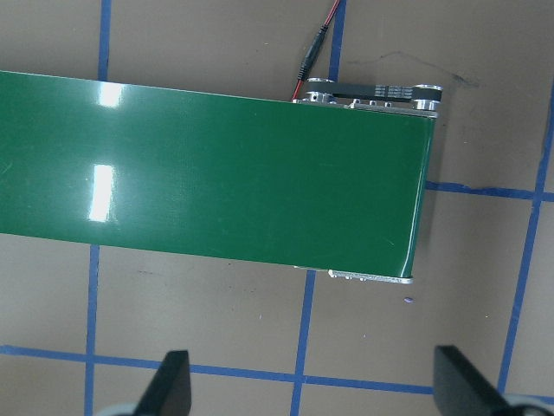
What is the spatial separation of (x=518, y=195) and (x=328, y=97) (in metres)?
0.243

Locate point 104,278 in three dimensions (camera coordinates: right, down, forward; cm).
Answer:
(-20.0, 8.1, 45.4)

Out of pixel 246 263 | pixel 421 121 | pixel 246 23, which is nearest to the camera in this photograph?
pixel 421 121

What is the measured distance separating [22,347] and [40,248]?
4.86 inches

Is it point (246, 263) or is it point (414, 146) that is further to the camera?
point (246, 263)

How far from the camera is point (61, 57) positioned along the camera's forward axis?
0.419m

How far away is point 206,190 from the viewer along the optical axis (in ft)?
1.217

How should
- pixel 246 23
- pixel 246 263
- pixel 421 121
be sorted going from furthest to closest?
1. pixel 246 263
2. pixel 246 23
3. pixel 421 121

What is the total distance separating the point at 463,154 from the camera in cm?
43.3

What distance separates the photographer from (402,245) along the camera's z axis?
14.80 inches

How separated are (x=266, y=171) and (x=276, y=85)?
11.0 centimetres

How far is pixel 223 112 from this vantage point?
1.182 ft

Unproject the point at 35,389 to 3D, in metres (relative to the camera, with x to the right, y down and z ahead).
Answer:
(-0.292, 0.217, 0.475)

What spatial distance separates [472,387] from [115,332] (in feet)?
1.432

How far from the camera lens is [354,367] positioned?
18.46 inches

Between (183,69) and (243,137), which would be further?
(183,69)

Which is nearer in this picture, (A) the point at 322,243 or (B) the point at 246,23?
(A) the point at 322,243

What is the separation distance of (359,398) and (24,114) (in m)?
0.464

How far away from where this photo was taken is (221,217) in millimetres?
374

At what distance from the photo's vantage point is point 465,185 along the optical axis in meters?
0.438

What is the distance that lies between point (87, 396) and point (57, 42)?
1.321 feet

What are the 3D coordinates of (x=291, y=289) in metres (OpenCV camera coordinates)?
(0.012, 0.094, 0.455)

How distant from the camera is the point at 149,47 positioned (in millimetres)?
418
